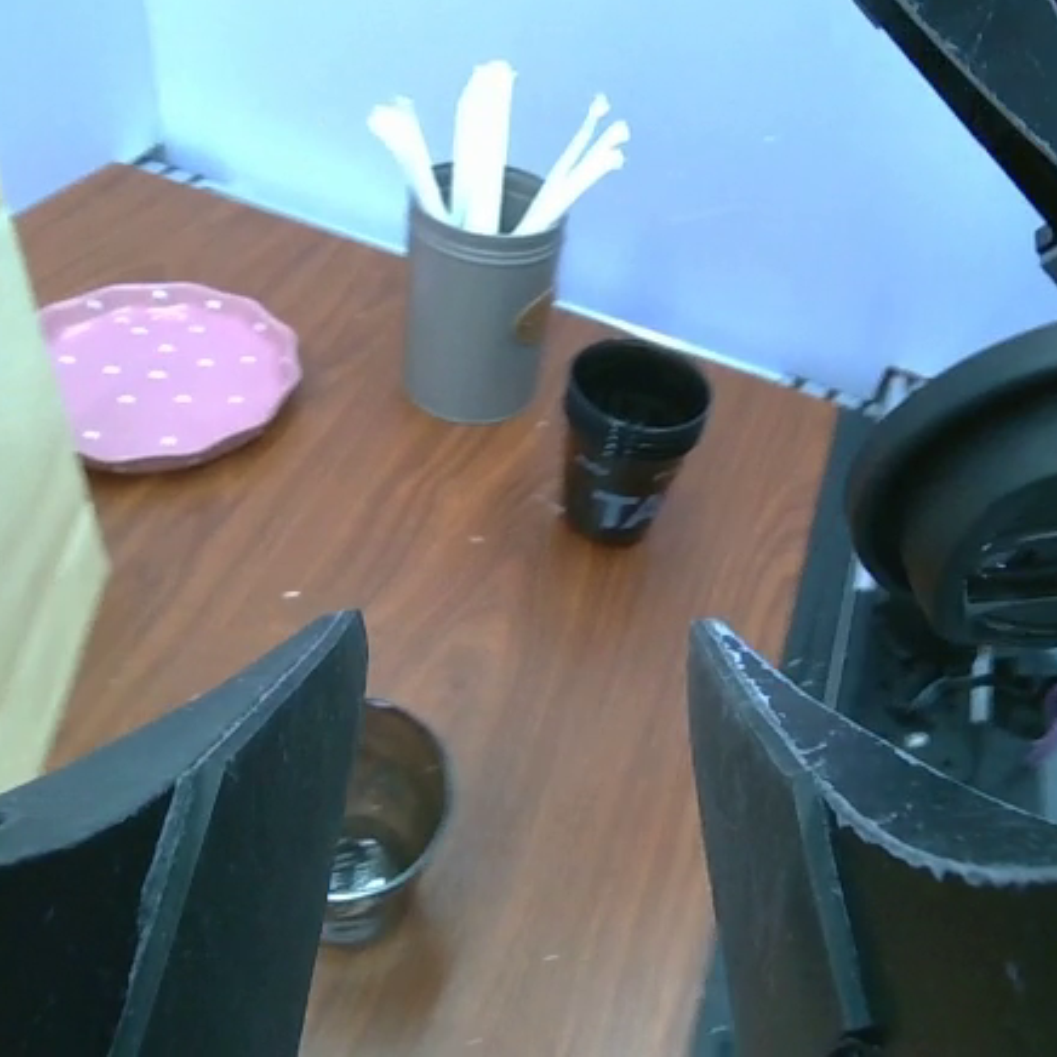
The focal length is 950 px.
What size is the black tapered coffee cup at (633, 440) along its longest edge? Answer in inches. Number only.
5

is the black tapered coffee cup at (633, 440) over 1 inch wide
Yes.

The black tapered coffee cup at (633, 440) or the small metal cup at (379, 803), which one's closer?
small metal cup

